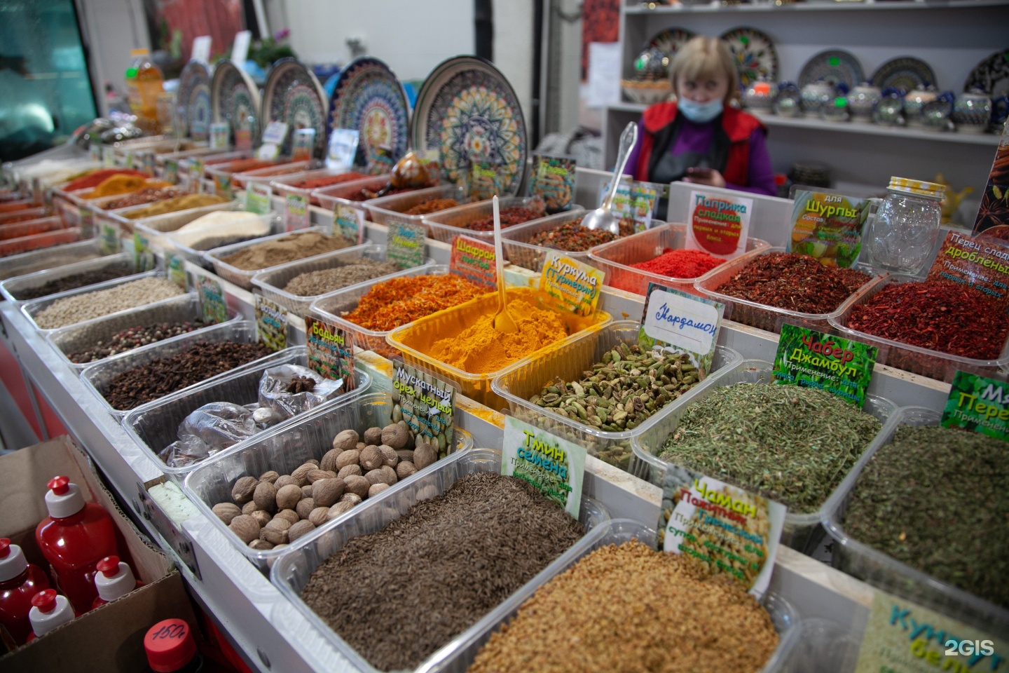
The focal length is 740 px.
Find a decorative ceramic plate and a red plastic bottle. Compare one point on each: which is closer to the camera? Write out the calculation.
Decorative ceramic plate: pixel (471, 122), depth: about 143.9 cm
Red plastic bottle: pixel (75, 541), depth: about 83.9 cm
Depths: 83.9 < 143.9
Closer: red plastic bottle
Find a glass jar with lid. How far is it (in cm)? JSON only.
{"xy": [905, 226], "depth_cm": 91.9}
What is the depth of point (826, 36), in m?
2.07
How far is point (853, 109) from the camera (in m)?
1.88
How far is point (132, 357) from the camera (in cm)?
108.2
